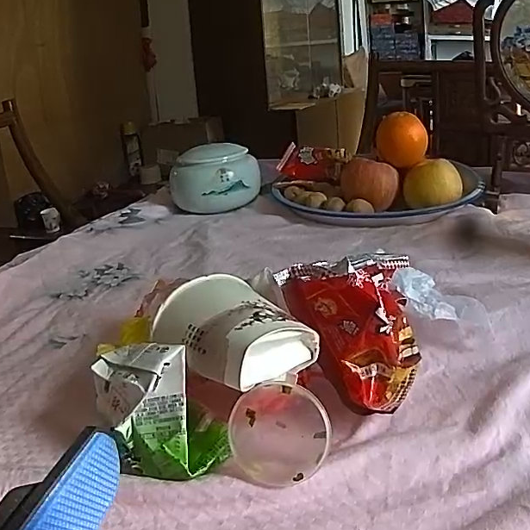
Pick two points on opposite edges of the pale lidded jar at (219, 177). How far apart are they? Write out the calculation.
Physical span ≈ 13.8 cm
Edges: (168, 185), (260, 171)
Span in the image = √((260 - 168)² + (185 - 171)²) = 93 px
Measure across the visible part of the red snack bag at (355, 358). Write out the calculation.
Physical span ≈ 9.6 cm
Edges: (341, 260), (363, 414)
Span in the image = √((363 - 341)² + (414 - 260)²) = 156 px
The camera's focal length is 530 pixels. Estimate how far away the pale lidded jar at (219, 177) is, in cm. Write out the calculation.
Distance from the camera = focal length × physical span / span in the image = 530 × 13.8 / 93 = 78.6 cm
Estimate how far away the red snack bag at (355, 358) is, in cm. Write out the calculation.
Distance from the camera = focal length × physical span / span in the image = 530 × 9.6 / 156 = 32.6 cm
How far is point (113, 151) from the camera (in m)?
2.435
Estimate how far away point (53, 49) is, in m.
1.932
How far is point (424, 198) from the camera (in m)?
0.670
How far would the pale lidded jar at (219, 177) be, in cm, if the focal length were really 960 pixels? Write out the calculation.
Distance from the camera = focal length × physical span / span in the image = 960 × 13.8 / 93 = 142.5 cm
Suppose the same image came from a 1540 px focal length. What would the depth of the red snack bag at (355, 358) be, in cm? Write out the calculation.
Distance from the camera = focal length × physical span / span in the image = 1540 × 9.6 / 156 = 94.8 cm
